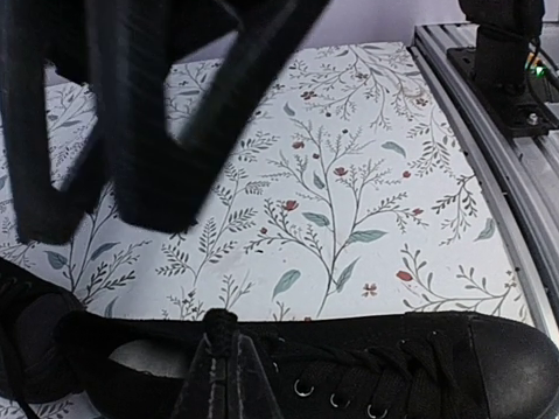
**How far apart are the fingertips and the shoe at <411, 374> in centimetres?**
10.0

